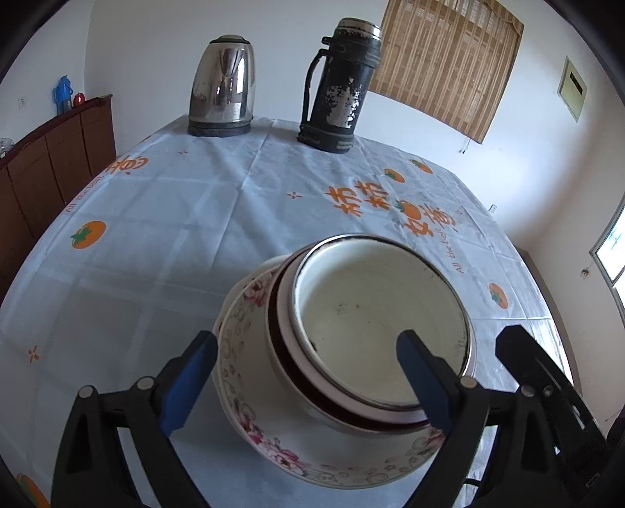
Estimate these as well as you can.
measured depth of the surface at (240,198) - 31 cm
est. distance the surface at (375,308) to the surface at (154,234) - 24 cm
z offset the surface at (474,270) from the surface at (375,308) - 16 cm
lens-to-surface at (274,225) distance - 28 cm
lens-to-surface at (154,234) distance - 23 cm
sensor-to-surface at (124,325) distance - 16 cm
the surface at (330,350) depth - 15 cm
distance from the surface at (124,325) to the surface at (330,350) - 17 cm
